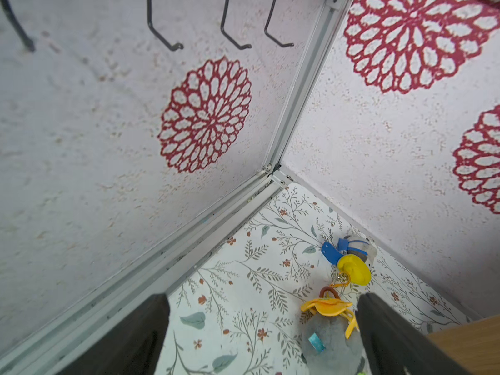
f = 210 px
Along the tool axis, the grey plush toy at (340, 360) sits beyond the tool tip by 6.7 centimetres.
From the hand camera's perspective, the grey plush toy at (340, 360) is offset from the gripper centerline by 18.8 centimetres down.
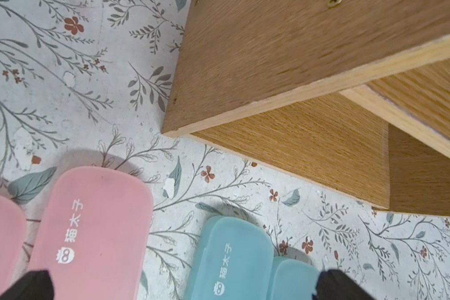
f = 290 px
Along the tool axis, the frosted pink pencil case at (91, 241) sits beyond the tool tip by 7.9 centimetres.
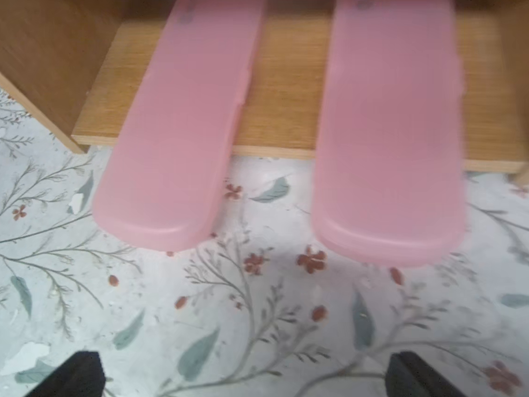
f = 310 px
Along the tool axis, the frosted pink pencil case at (159, 192) sits beyond the tool tip by 10.6 centimetres.
